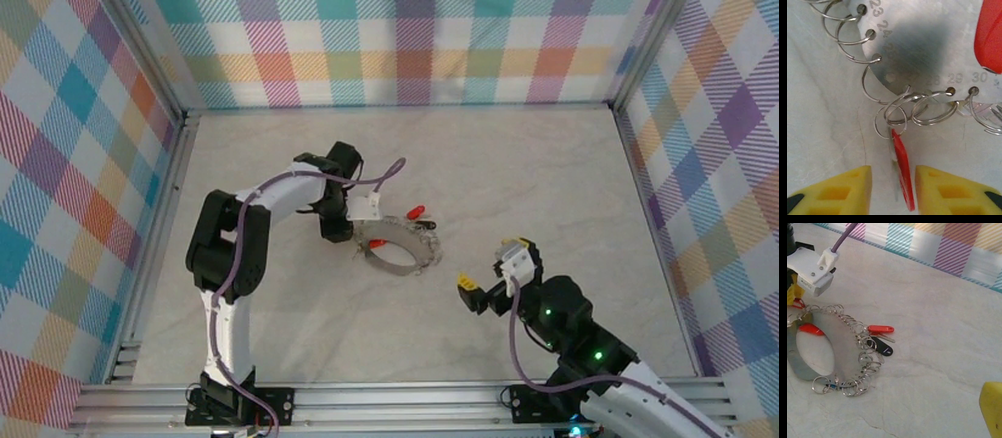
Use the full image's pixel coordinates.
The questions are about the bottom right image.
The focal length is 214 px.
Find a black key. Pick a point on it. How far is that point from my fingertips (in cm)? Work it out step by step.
Where the fingertips would meet: pixel (873, 393), depth: about 9.3 cm
Black key: pixel (883, 345), depth: about 35.6 cm
Forward = object depth - fingertip depth = 35.6 - 9.3 = 26.3 cm
Right of the fingertips: about 2.1 cm
Down from the fingertips: about 1.7 cm
Distance = sqrt(forward^2 + right^2 + down^2) = sqrt(26.3^2 + 2.1^2 + 1.7^2) = 26.4 cm
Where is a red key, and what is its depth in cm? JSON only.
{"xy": [880, 329], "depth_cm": 37.6}
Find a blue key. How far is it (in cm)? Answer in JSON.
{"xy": [832, 386], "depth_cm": 29.3}
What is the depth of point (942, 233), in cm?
59.0
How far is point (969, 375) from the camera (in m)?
0.329
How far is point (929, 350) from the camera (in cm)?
36.2
